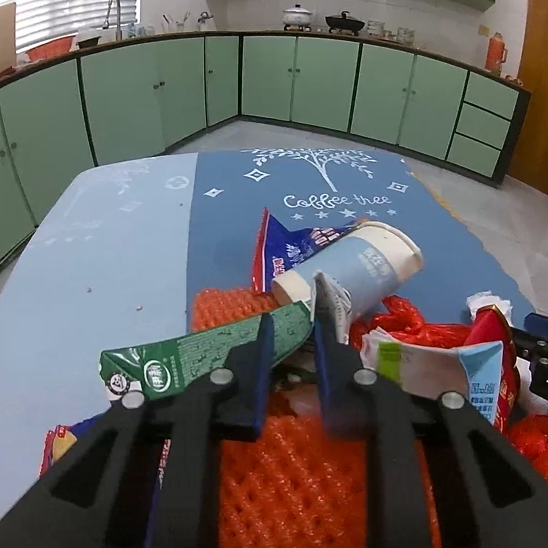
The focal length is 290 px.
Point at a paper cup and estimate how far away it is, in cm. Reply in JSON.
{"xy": [370, 262], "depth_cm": 15.2}
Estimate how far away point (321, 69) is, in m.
1.728
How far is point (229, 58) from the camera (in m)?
1.775
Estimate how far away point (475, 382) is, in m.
0.088
